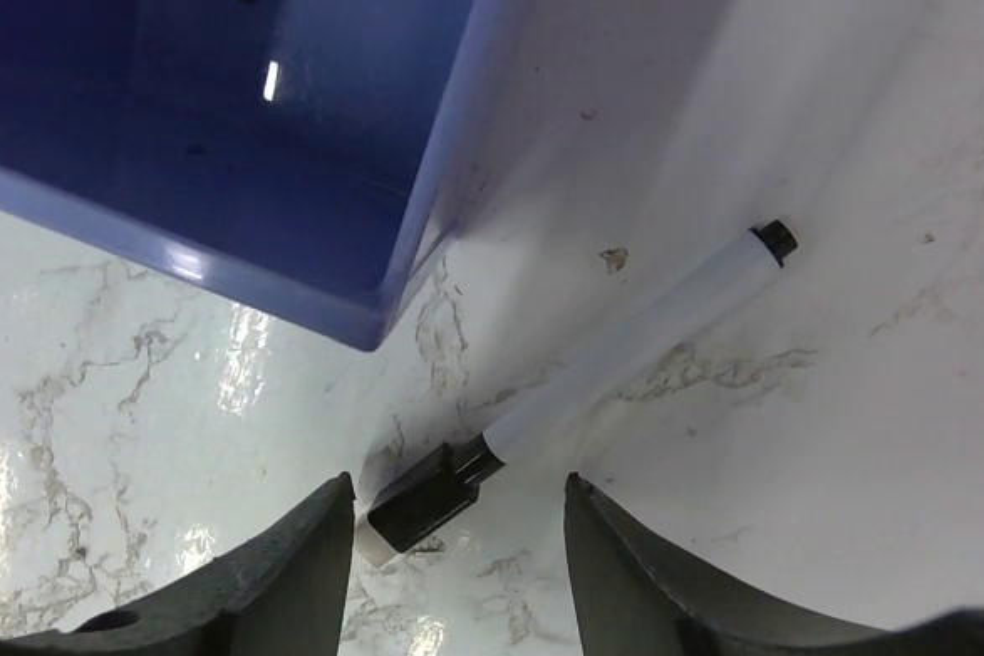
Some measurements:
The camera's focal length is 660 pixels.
[request] Tell me whether the thin white pen seen at (604,378) is left or right of the end effector. Format: JSON
[reply] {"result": "right"}
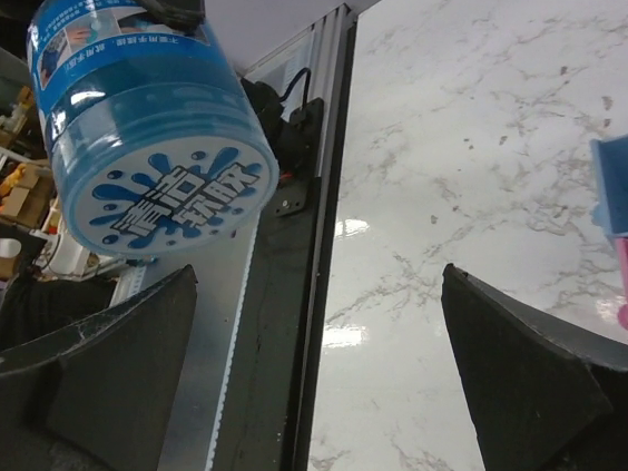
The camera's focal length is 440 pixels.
[request] Tell me whether the tape roll seen at (147,130) is left or right of the end effector. Format: JSON
[reply] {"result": "left"}
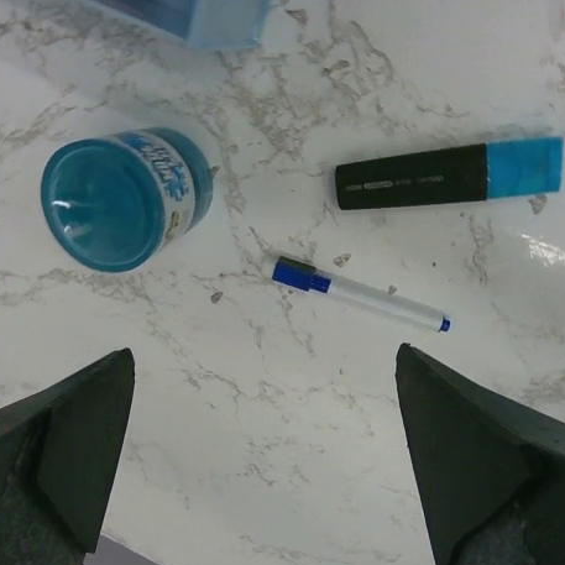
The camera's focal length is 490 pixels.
[request] Tell me whether the blue-ended highlighter seen at (448,174) is left or right of the end effector. Format: JSON
[reply] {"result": "right"}
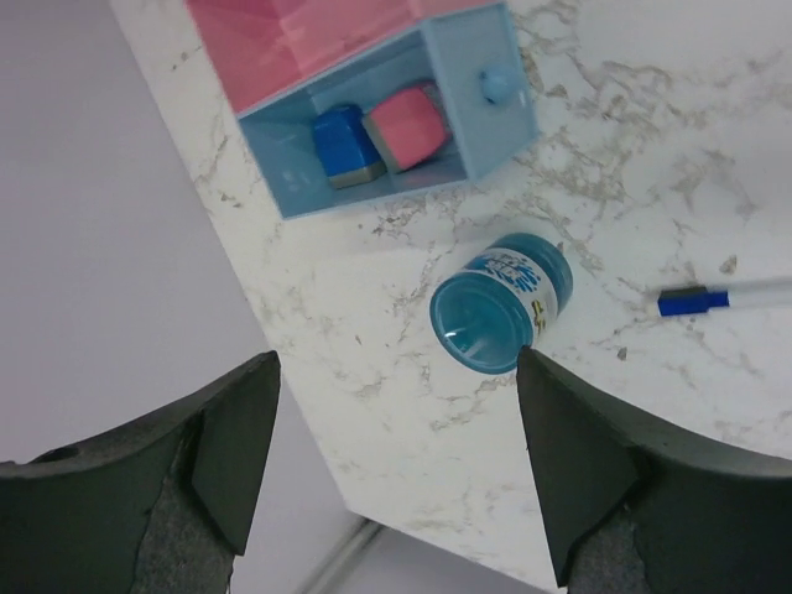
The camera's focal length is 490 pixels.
[request] Tell me whether the blue-capped pen seen at (730,297) is left or right of the end effector. Format: JSON
[reply] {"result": "right"}
